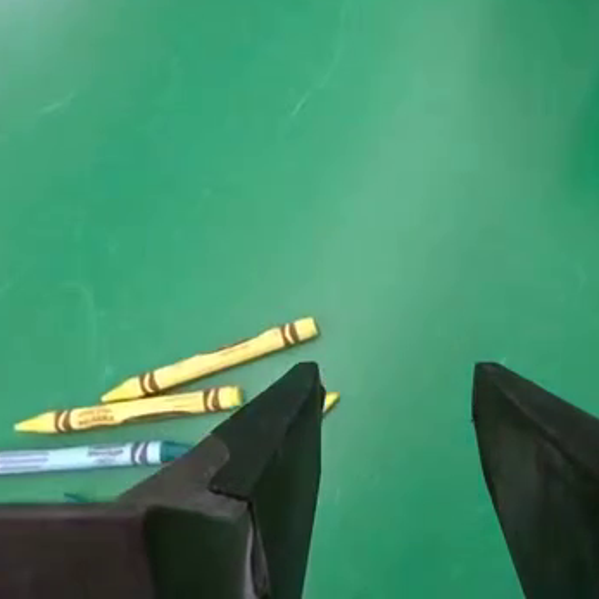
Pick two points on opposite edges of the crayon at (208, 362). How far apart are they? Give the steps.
Real span: about 9.7 cm
Edge pixels: (102, 400), (315, 325)
Apparent span = sqrt((315 - 102)^2 + (400 - 325)^2) = 226 px
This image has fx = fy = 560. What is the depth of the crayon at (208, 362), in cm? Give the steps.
Distance from the camera = focal length * real span / apparent span = 560 * 9.7 / 226 = 24.0 cm
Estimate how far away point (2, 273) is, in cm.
26.7
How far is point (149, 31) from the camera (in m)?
0.325
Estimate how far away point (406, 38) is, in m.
0.315
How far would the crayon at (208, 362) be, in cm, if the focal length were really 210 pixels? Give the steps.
Distance from the camera = focal length * real span / apparent span = 210 * 9.7 / 226 = 9.0 cm
